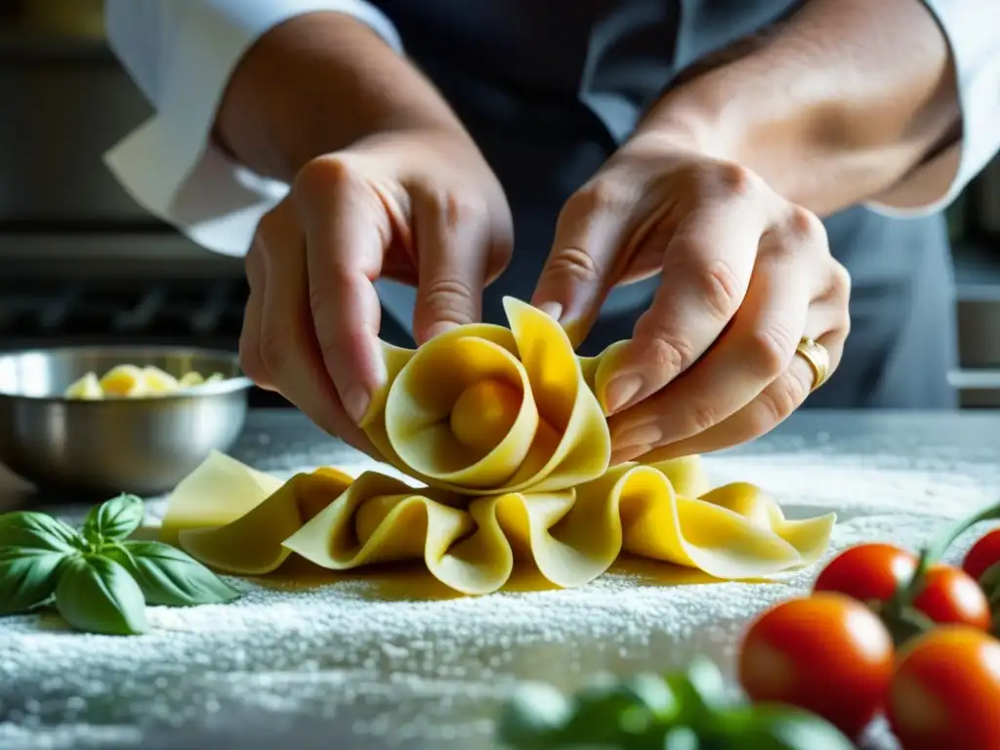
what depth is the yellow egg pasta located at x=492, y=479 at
Roughly 0.642 meters

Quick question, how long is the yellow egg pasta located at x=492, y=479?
Roughly 0.220 meters

